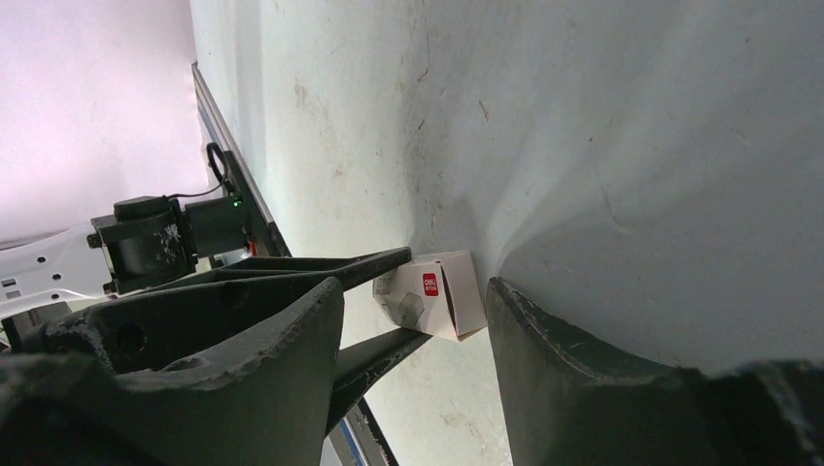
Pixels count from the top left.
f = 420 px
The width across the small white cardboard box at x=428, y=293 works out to 3.1 cm.
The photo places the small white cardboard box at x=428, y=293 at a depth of 16.0 cm.
